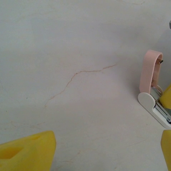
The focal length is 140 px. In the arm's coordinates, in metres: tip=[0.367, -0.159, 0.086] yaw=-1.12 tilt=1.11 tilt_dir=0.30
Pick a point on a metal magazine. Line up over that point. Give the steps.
Metal magazine: pixel (166, 113)
Where the gripper would land: (88, 156)
Gap right in the image ≈ 0.100 m
Gap up in the image ≈ 0.055 m
Image right, in the arm's axes = (cos(yaw), sin(yaw)) = (cos(-1.12), sin(-1.12)) = (0.436, -0.900)
Image up, in the arm's axes = (-sin(yaw), cos(yaw)) = (0.900, 0.436)
Move = gap right × image right + gap up × image up = 0.100 × (0.436, -0.900) + 0.055 × (0.900, 0.436) = (0.093, -0.066) m
Goal = tip + move = (0.367, -0.159) + (0.093, -0.066) = (0.460, -0.225) m
Distance to move = √(0.093² + (-0.066)²) = 0.114 m
Lined up to begin with (within 0.02 m)? 0.114 ≥ 0.02, so no
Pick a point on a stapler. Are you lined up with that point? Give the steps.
Stapler: pixel (157, 107)
Where the gripper would land: (88, 156)
Gap right in the image ≈ 0.087 m
Gap up in the image ≈ 0.062 m
Image right, in the arm's axes = (cos(yaw), sin(yaw)) = (cos(-1.12), sin(-1.12)) = (0.436, -0.900)
Image up, in the arm's axes = (-sin(yaw), cos(yaw)) = (0.900, 0.436)
Move = gap right × image right + gap up × image up = 0.087 × (0.436, -0.900) + 0.062 × (0.900, 0.436) = (0.094, -0.051) m
Goal = tip + move = (0.367, -0.159) + (0.094, -0.051) = (0.461, -0.210) m
Distance to move = √(0.094² + (-0.051)²) = 0.107 m
Lined up (within 0.02 m)? 0.107 ≥ 0.02, so no
